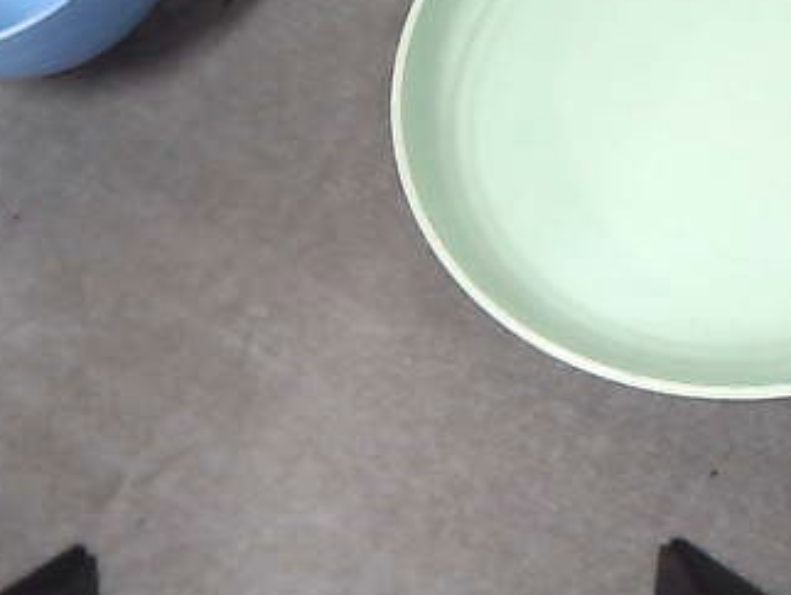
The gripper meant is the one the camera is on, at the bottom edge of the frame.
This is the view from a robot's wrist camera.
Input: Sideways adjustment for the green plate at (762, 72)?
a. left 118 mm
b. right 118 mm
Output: b
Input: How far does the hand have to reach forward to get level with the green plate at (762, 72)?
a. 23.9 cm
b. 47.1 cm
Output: a
